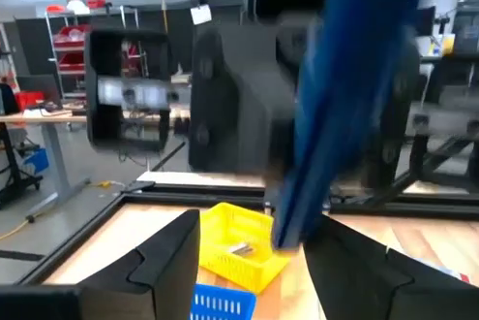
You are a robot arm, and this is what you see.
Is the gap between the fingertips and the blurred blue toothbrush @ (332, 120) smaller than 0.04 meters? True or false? false
